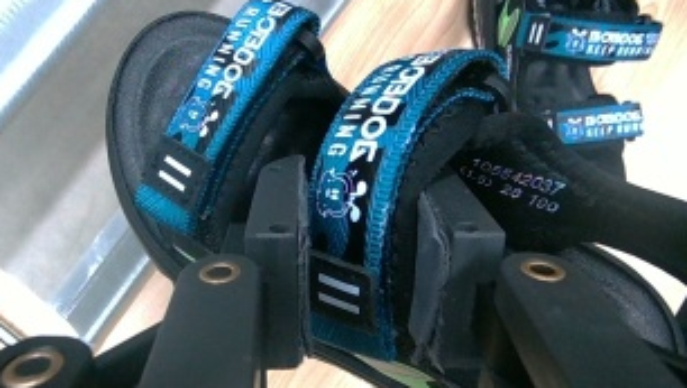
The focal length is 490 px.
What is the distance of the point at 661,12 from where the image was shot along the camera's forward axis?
366 mm

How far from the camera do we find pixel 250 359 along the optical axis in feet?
0.194

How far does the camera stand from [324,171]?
0.101 meters

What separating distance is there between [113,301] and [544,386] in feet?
0.998

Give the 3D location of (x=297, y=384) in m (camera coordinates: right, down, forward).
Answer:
(-0.029, 0.120, 0.301)

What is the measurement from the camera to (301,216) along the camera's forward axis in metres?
0.093

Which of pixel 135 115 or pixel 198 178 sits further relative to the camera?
pixel 135 115

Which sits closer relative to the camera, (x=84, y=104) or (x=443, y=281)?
(x=443, y=281)

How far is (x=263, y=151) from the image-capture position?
125 millimetres

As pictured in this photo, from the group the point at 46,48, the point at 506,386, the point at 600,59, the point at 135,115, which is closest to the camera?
the point at 506,386

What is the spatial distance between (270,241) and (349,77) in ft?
0.921

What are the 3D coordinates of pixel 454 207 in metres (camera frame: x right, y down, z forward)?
(0.021, 0.003, 0.092)

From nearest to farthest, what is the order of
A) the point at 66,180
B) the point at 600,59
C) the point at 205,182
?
the point at 205,182 < the point at 600,59 < the point at 66,180

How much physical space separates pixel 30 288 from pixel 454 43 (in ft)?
1.101

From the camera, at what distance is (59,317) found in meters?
0.304

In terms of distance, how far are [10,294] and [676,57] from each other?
487 mm

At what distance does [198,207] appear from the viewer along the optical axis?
111mm

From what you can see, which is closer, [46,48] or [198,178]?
[198,178]

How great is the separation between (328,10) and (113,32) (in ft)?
0.516

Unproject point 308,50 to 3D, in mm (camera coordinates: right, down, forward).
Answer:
(-9, -37, 128)

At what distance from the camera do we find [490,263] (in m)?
0.085

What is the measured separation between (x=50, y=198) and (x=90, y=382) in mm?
311

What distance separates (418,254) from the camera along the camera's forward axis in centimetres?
9.6
